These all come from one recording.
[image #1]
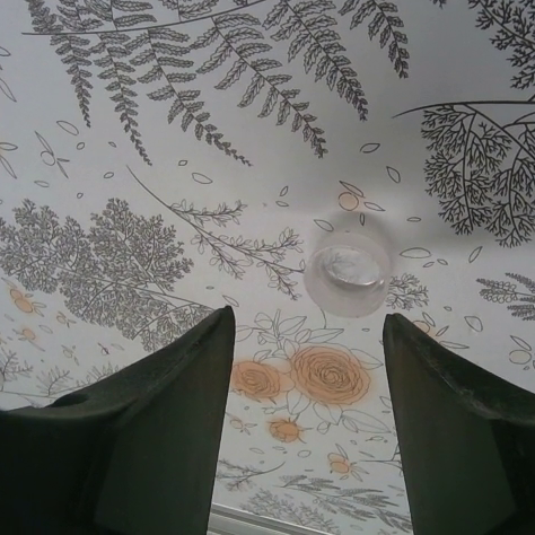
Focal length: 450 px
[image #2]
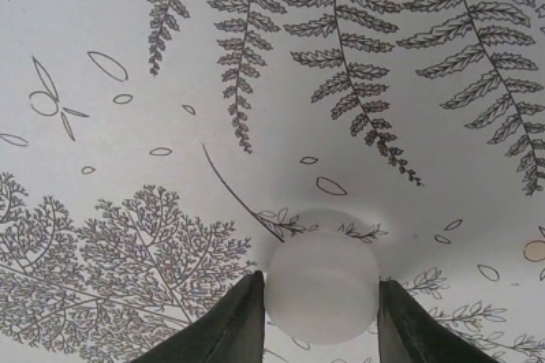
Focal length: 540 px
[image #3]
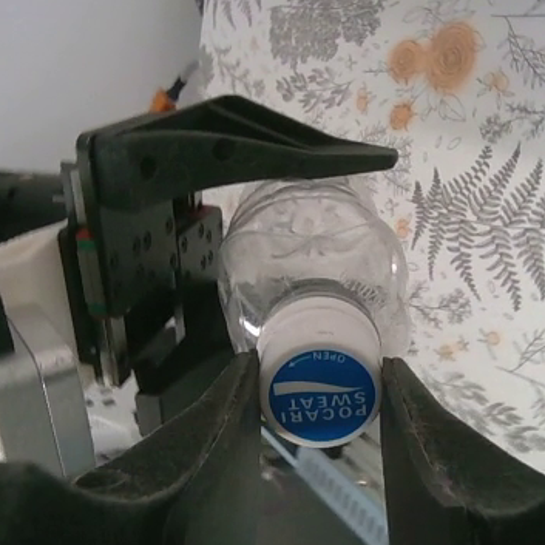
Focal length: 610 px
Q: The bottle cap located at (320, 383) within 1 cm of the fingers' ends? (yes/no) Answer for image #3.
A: No
